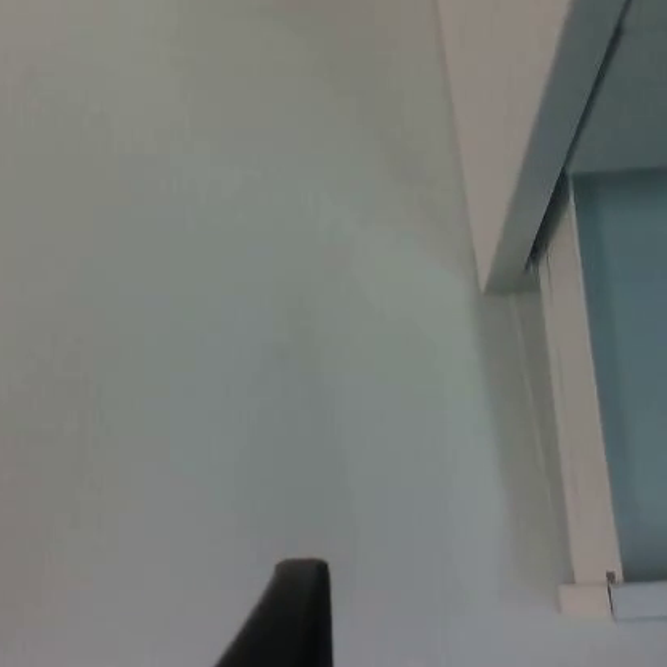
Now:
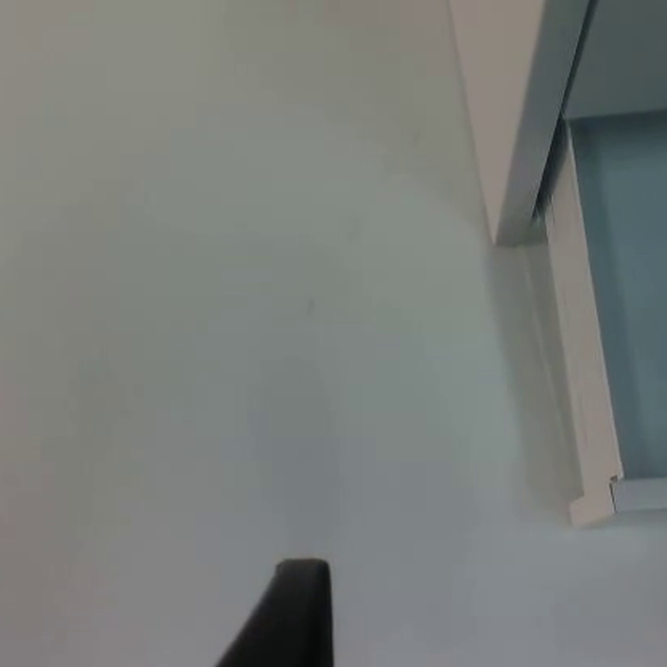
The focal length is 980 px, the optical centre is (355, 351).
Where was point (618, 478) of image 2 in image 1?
[616, 578]
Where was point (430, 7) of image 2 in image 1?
[421, 32]
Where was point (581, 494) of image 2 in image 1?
[572, 581]
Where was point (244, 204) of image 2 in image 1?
[213, 240]
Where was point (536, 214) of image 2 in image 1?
[530, 262]
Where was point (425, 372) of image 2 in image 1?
[405, 434]
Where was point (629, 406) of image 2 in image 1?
[625, 482]
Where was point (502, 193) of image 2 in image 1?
[495, 245]
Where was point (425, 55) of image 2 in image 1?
[415, 84]
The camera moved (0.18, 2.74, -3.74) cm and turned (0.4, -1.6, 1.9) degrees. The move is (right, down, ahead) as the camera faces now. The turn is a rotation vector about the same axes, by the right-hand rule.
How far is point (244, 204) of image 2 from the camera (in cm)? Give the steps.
Match in image 1: (213, 240)
Lens distortion: small
Without the rotation = (213, 240) rotated by (-0.4, 1.6, -1.9) degrees = (237, 252)
Shift in y = 252 - 204 = 48 px
Pixels from centre = 252 - 351 = -99 px
Depth = (focal length * move down - pixels from centre * move ahead) / shift = (980 * 2.74 - (-99) * (-3.74)) / 48 = (2685.2 - 370.26) / 48 = 2314.94 / 48 = 48.2 cm
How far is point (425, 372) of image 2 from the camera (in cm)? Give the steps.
Match in image 1: (405, 434)
Lens distortion: small
Without the rotation = (405, 434) rotated by (-0.4, 1.6, -1.9) degrees = (435, 439)
Shift in y = 439 - 372 = 67 px
Pixels from centre = 439 - 351 = 88 px
Depth = (focal length * move down - pixels from centre * move ahead) / shift = (980 * 2.74 - 88 * (-3.74)) / 67 = (2685.2 - (-329.12)) / 67 = 3014.32 / 67 = 45.0 cm
